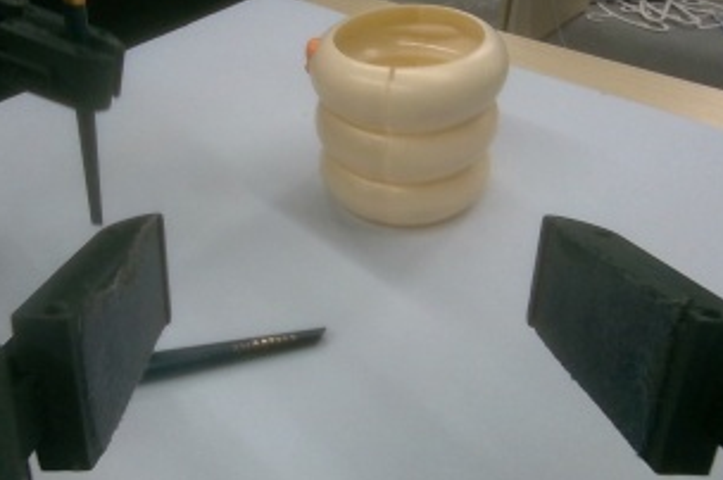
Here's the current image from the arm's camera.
Query: Would you say the holder is wider than 0.2 m? (yes/no)
Result: No
Query: please estimate depth for the holder
(Unit: m)
Result: 0.245 m
